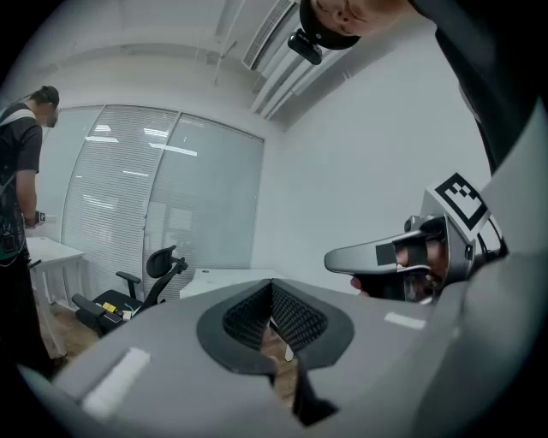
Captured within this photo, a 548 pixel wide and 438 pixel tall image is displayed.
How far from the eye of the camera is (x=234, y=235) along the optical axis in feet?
4.264

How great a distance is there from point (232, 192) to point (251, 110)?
1235 millimetres

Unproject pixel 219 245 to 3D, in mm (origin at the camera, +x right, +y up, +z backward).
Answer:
(-537, -279, -1215)

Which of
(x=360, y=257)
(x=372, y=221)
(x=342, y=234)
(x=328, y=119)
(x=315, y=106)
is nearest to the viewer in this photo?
(x=360, y=257)

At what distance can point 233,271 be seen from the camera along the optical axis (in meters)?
1.187

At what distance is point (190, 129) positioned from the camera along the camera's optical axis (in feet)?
3.620

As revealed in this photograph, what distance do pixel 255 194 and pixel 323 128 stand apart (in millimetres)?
1023

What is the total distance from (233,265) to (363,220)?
122.9cm

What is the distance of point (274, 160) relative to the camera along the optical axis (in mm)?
1619

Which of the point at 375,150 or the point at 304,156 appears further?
the point at 304,156

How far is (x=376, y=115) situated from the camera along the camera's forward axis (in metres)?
0.667

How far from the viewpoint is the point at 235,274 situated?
3.636 ft

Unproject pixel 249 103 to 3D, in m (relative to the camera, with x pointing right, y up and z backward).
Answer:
(-0.343, 1.655, -1.473)

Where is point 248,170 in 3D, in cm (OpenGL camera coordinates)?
(-28.8, 55.3, -143.5)

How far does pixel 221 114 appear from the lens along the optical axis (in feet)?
4.173

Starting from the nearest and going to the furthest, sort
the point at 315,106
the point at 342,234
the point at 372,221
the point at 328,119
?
the point at 372,221, the point at 342,234, the point at 328,119, the point at 315,106

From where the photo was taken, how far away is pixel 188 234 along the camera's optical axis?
107.5cm

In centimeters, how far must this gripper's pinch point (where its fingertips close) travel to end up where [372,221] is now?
83.5

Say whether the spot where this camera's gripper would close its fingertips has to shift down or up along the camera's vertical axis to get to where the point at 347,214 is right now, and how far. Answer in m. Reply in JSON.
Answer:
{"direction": "up", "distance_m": 0.080}

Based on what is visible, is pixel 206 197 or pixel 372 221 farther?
pixel 206 197

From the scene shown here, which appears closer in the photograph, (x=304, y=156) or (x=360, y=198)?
(x=360, y=198)

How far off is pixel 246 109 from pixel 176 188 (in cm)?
139.7

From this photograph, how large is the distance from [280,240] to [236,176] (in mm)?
862

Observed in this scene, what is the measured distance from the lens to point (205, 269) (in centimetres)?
110.4

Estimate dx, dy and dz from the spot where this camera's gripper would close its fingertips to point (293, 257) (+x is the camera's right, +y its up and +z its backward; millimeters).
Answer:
(183, -326, -1099)

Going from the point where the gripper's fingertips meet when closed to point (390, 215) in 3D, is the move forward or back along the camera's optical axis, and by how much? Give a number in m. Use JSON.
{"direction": "forward", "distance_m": 0.489}

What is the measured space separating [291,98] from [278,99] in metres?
0.604
